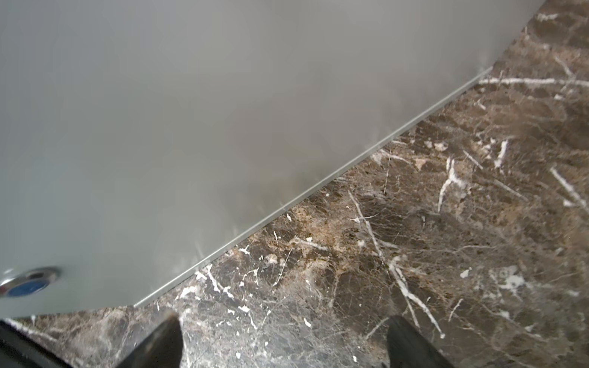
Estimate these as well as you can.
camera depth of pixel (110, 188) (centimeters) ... 12.7
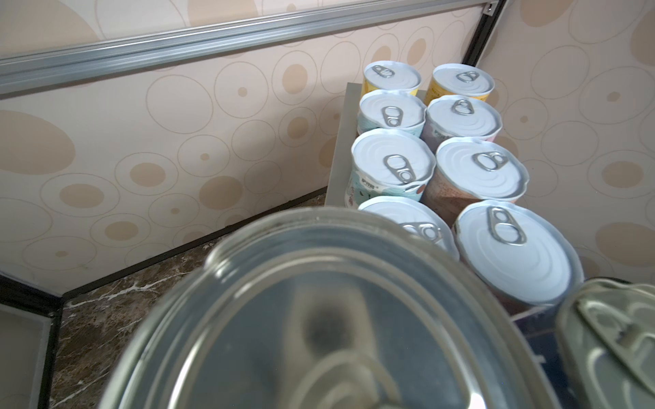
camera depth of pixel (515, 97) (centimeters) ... 62.4
